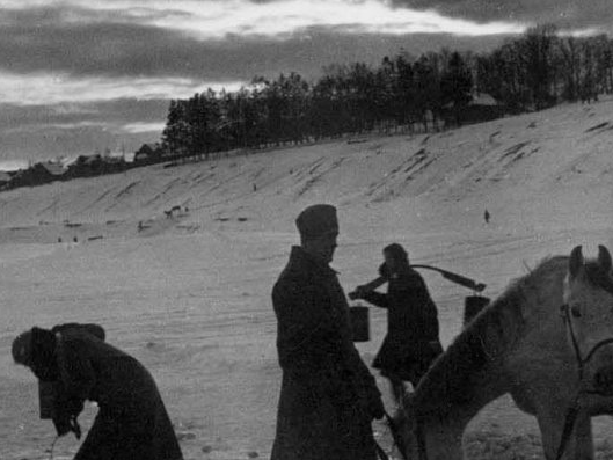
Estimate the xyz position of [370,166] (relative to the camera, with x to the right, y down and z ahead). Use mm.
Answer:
(4007, -3995, 70778)

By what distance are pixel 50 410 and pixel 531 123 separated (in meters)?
63.5

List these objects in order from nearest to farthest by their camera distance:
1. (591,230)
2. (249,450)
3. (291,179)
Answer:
(249,450) < (591,230) < (291,179)

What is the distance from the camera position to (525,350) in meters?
6.88

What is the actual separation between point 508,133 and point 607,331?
203 ft

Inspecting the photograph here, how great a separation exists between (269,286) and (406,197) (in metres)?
30.8

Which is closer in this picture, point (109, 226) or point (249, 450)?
point (249, 450)

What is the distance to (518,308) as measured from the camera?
6.94 m

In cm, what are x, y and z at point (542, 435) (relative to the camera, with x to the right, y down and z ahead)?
(145, 126, 684)

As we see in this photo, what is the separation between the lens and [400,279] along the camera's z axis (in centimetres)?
1104

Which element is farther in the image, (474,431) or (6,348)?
(6,348)

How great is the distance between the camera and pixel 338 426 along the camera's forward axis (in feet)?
21.0

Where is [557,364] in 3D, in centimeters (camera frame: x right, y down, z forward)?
(153, 82, 678)

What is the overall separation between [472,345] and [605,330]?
1.26 meters

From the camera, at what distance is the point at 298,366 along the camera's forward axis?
21.1ft

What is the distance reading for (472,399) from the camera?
7.02 metres

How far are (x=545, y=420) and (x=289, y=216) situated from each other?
5027 cm

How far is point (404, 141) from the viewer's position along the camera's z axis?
248 ft

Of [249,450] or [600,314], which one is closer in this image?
[600,314]

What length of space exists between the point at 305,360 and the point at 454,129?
7226cm

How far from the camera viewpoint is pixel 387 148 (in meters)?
74.8

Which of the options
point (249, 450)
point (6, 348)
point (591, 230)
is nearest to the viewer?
point (249, 450)

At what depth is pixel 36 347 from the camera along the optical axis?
293 inches
